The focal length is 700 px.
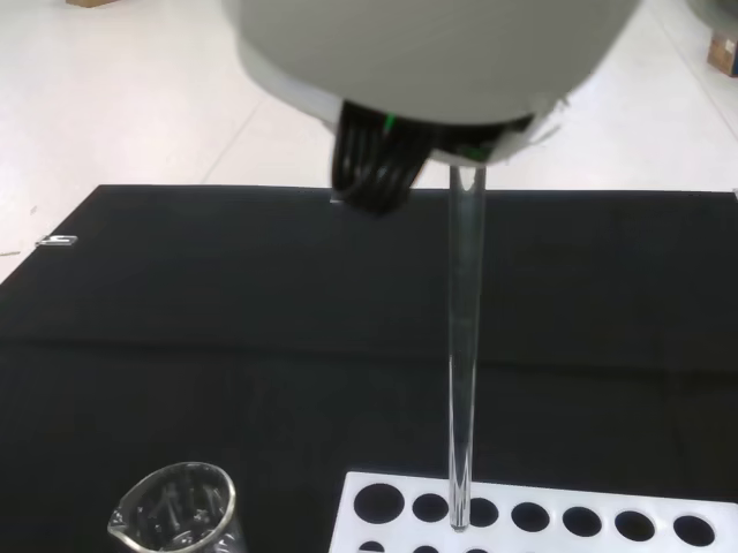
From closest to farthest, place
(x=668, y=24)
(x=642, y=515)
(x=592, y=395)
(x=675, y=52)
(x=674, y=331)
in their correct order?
(x=642, y=515) < (x=592, y=395) < (x=674, y=331) < (x=675, y=52) < (x=668, y=24)

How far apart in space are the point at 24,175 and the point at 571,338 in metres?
2.392

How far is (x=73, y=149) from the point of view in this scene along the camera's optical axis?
105.90 inches

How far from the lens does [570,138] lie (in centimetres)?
272.6

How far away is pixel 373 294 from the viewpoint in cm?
74.1

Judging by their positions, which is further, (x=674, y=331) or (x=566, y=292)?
(x=566, y=292)

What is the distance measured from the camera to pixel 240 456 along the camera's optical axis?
57.0 cm

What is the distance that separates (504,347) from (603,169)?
6.628 ft

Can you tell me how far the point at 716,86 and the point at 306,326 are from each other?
2947mm

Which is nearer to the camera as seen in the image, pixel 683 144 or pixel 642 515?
pixel 642 515

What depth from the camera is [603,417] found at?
22.90 inches

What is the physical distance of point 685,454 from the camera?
21.48 inches

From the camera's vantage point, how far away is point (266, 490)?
1.773 ft

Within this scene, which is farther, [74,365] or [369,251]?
[369,251]

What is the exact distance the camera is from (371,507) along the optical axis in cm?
42.3

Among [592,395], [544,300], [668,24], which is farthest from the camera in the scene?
[668,24]

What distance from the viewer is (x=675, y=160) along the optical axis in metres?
2.528

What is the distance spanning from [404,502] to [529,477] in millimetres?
152

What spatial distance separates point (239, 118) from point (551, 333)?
2.487 meters

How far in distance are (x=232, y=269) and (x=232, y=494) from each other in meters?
0.412

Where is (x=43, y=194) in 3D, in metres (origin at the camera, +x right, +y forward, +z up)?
(-1.111, 2.401, 0.281)

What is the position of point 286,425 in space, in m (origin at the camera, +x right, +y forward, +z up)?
(-0.072, 0.594, -0.126)

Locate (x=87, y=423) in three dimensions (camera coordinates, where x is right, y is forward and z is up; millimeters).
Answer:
(-246, 613, -127)
